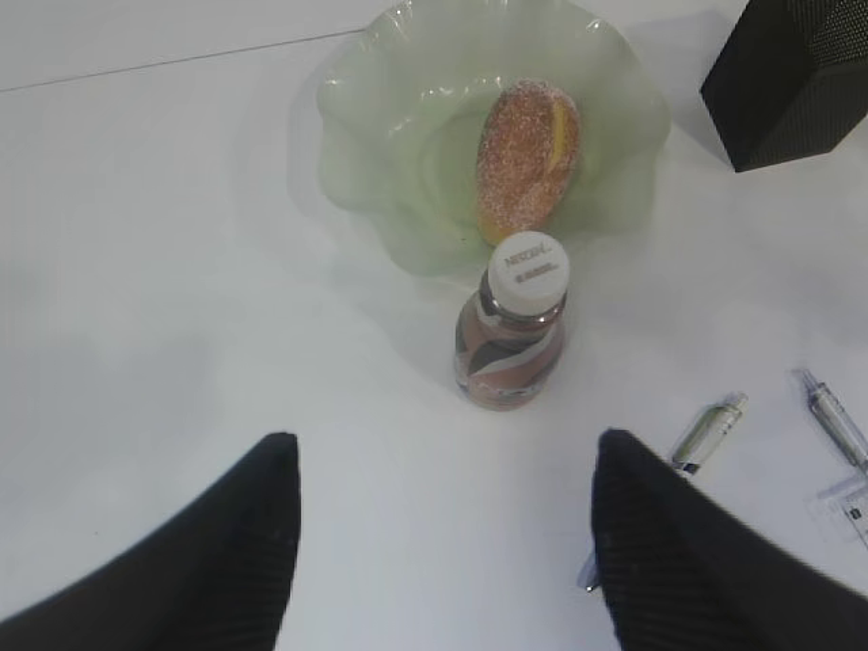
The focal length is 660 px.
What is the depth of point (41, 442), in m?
0.400
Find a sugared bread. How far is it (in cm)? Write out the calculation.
Location: (522, 155)
Edge pixels: (478, 156), (571, 174)
Size in pixels = sqrt((571 - 478)^2 + (174 - 156)^2) = 95 px
True size: about 5.7 cm
Distance from the camera = focal length * true size / size in pixels = 660 * 5.7 / 95 = 39.6 cm
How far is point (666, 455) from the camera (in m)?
0.397
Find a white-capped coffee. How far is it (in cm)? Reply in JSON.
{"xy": [514, 332], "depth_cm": 28.9}
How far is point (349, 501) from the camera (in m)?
0.388
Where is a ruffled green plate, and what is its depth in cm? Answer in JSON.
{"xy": [368, 163], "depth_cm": 43.7}
